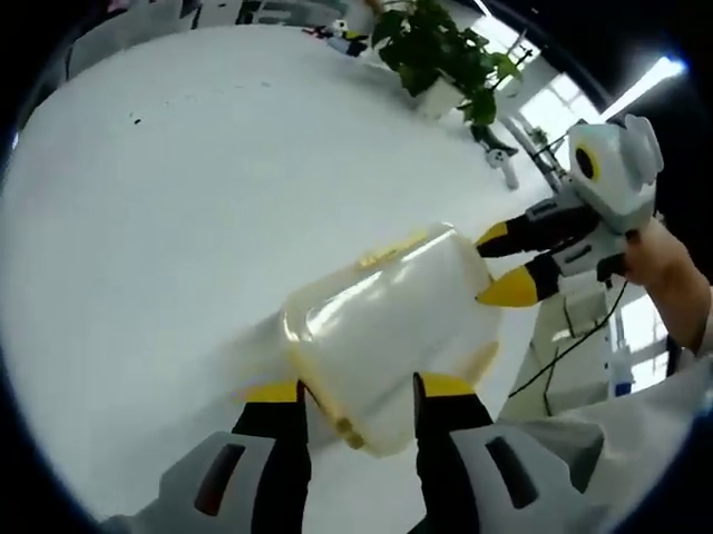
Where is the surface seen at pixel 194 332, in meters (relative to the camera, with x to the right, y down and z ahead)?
(-0.123, 0.047, 0.137)

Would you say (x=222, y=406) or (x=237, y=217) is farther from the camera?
(x=237, y=217)

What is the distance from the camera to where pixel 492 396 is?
24.5cm

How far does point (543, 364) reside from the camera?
1721mm

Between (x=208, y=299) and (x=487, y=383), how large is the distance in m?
0.32

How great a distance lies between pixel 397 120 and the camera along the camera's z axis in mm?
391

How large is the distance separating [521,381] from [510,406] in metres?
0.25

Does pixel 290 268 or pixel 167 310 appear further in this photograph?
pixel 290 268

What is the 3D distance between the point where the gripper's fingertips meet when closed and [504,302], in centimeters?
10.8

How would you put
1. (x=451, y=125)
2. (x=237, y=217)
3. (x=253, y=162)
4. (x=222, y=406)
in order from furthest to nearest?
(x=451, y=125) > (x=253, y=162) > (x=237, y=217) > (x=222, y=406)

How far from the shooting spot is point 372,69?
1.625 ft

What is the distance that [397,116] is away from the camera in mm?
401

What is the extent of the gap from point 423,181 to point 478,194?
0.17 metres

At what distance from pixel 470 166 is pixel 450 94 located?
176 mm

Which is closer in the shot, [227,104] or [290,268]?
[290,268]

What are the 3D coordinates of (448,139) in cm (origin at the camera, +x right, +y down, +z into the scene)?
(20.3, -30.4, 47.3)

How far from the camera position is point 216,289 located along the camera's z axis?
156 millimetres

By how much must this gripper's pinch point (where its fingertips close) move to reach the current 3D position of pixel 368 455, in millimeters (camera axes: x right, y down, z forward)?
(7, 111, 32)

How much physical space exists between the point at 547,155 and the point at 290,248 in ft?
11.31

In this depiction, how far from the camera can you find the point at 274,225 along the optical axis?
200 millimetres

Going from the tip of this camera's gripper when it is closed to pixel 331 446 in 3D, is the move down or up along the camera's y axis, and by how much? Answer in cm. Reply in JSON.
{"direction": "down", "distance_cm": 9.2}

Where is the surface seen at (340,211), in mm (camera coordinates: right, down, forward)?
(-23, -58, 239)

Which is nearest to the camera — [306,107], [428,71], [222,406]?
[222,406]

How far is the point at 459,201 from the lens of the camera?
0.37 meters

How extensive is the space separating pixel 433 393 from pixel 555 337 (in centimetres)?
308.7

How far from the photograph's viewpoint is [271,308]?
0.17 meters

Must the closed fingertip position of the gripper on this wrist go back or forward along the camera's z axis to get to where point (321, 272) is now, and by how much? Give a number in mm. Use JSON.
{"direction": "forward", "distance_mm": 80}
